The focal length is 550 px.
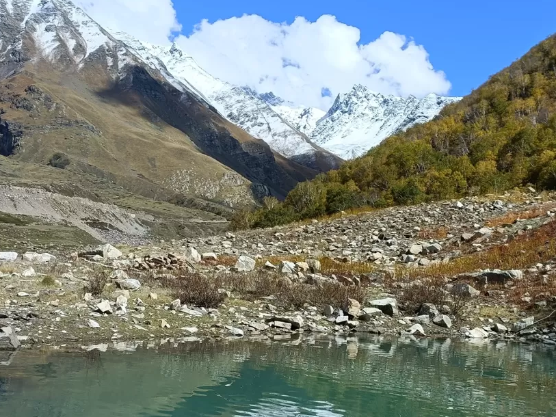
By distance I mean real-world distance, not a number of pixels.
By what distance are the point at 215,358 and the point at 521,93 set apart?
3586cm

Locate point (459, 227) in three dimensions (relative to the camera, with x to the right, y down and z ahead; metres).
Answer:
(7.05, 0.82, 22.03)

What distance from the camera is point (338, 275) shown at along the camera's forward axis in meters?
16.6

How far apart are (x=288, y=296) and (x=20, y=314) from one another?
21.8 ft

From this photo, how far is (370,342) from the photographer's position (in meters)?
12.1

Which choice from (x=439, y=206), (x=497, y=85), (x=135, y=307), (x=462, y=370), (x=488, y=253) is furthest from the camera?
(x=497, y=85)

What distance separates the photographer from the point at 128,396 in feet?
22.3

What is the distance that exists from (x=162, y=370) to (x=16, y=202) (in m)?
63.8

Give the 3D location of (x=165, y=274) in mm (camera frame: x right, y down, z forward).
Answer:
(-3169, 1862, 15186)

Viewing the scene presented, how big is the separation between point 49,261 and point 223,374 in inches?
369

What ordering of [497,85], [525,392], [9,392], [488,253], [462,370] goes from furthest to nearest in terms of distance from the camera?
[497,85], [488,253], [462,370], [525,392], [9,392]

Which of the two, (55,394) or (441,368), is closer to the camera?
(55,394)

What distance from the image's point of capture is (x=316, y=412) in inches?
264

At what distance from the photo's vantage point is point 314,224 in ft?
84.8

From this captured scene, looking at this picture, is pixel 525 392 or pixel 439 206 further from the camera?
pixel 439 206

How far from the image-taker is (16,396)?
6325 mm

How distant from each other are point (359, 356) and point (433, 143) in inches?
1100

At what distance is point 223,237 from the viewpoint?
1015 inches

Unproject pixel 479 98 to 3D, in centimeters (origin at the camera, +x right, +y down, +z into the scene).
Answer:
(1437, -779, 4152)

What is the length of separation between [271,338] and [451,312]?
5.41 metres

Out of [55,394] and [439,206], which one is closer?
[55,394]

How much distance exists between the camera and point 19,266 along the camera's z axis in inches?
571

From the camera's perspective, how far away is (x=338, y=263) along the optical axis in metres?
18.6
